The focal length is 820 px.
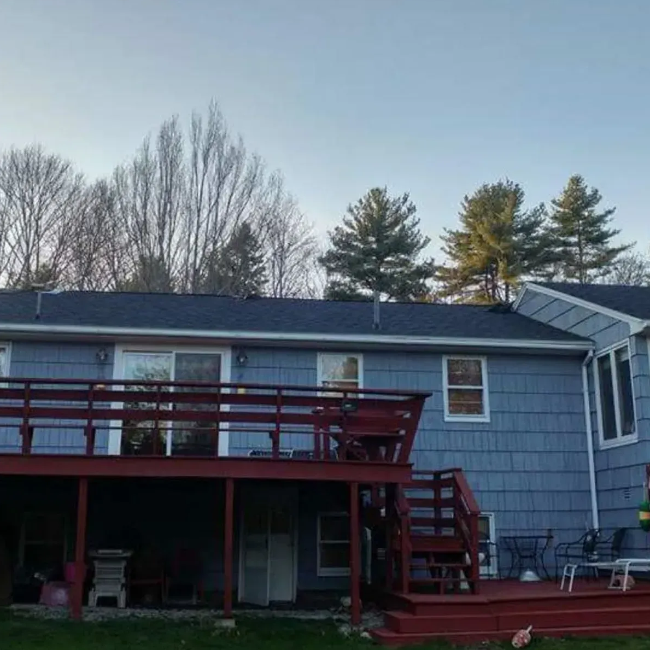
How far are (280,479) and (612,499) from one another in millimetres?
5154

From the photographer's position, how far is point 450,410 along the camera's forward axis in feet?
39.9

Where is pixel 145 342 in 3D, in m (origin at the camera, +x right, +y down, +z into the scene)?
(-2.58, 0.25, 11.76)

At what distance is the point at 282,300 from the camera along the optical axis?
14.6m

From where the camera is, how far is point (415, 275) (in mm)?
30215

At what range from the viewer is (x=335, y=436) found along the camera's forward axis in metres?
9.59

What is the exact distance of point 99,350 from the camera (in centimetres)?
1176

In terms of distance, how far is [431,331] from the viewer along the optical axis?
493 inches

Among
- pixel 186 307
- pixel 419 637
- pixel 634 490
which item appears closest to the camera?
pixel 419 637

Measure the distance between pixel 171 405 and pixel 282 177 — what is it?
56.0ft

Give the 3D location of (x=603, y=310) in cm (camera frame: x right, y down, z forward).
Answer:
(403, -21, 1185)

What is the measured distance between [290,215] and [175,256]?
4.66 m

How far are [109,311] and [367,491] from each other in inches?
193

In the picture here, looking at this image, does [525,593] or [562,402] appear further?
[562,402]

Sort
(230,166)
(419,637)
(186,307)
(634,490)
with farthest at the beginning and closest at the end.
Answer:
(230,166), (186,307), (634,490), (419,637)

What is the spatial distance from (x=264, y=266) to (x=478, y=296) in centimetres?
875

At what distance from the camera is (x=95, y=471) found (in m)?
9.09

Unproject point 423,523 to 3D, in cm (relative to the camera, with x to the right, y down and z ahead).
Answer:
(125, 252, 1034)

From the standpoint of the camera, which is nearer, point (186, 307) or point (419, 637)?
point (419, 637)

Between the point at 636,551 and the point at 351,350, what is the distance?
4750 mm

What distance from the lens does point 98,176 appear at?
26.8m

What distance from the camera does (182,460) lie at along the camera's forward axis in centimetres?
917

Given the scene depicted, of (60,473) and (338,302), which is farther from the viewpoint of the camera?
(338,302)
